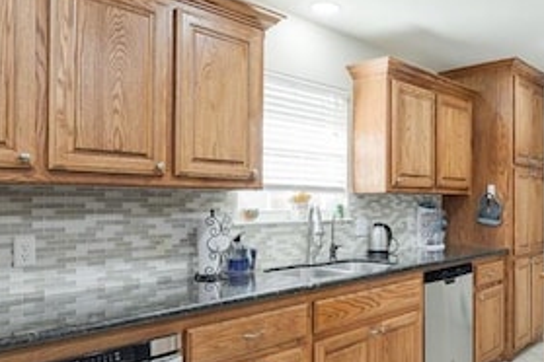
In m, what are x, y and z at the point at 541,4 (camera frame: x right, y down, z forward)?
(1.64, -1.08, 2.83)

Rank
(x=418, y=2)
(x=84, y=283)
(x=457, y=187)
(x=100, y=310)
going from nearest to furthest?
(x=100, y=310) → (x=84, y=283) → (x=418, y=2) → (x=457, y=187)

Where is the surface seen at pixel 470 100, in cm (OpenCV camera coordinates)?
(171, -69, 406)

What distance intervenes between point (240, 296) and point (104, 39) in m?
1.12

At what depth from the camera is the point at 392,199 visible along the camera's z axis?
13.0 feet

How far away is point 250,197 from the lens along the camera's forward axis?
3063mm

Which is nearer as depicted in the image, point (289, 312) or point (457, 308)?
point (289, 312)

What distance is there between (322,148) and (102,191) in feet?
4.94

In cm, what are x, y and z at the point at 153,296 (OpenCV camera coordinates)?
(-45, 48, 218)

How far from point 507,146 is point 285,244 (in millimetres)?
2064

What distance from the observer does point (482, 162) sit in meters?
4.01

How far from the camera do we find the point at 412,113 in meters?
3.56

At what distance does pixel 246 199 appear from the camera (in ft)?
10.00

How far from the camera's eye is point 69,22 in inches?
81.0

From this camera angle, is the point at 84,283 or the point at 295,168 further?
the point at 295,168

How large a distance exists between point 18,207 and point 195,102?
0.80 m

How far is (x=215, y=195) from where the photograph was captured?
2871 millimetres

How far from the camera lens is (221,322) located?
2.03 meters

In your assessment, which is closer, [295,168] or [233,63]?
[233,63]

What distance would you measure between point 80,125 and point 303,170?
5.15 feet

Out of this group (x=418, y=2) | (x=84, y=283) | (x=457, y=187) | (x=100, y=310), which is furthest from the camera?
(x=457, y=187)

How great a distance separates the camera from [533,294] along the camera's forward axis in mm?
4109

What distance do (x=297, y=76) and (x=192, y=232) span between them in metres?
1.25
